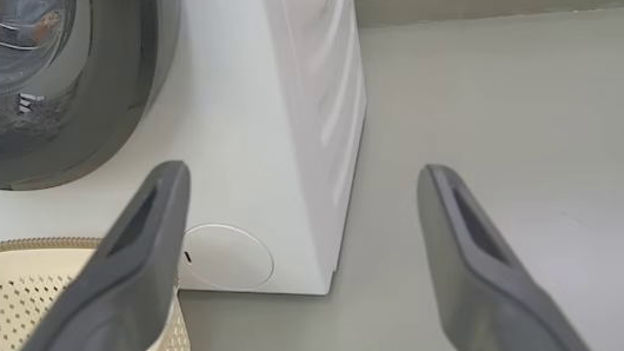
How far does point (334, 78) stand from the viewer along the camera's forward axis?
0.705m

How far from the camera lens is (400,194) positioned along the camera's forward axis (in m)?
0.819

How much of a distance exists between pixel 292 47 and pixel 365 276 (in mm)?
313

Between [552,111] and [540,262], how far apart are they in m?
0.322

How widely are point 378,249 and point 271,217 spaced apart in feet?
0.645

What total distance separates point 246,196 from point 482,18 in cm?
85.2

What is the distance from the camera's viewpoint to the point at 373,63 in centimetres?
114.6

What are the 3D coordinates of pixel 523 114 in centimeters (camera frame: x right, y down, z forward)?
(33.2, -9.7, 92.1)

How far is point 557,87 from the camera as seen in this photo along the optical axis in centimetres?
96.6

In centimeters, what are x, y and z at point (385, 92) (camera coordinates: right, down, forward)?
(13.4, -15.1, 104.4)

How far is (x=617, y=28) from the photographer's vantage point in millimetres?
1094

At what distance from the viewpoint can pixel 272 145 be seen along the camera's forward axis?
1.766 feet

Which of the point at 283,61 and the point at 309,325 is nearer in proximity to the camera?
the point at 283,61

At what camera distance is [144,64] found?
448 mm

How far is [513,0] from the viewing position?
1.194m

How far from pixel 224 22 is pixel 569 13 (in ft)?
3.136

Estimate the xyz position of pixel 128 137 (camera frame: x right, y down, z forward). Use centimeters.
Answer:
(-16.1, -3.4, 50.8)

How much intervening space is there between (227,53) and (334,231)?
28.5cm

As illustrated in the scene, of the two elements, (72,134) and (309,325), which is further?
(309,325)

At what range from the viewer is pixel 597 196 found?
75.3 cm
